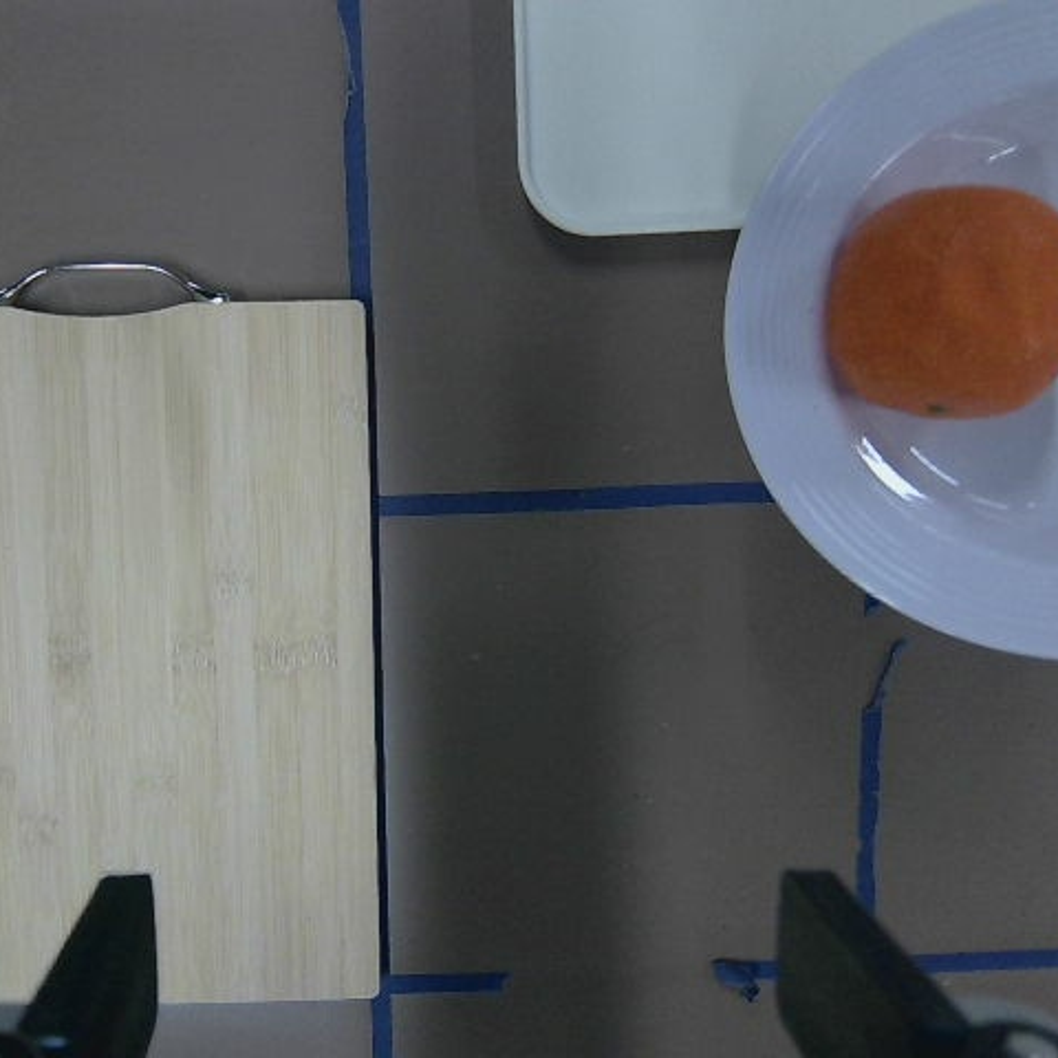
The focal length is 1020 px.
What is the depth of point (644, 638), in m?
0.48
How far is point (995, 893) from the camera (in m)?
0.50
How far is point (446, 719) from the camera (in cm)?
49.1
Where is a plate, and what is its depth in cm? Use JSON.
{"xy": [948, 516], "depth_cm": 41.9}
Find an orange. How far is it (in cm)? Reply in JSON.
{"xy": [953, 292], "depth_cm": 36.4}
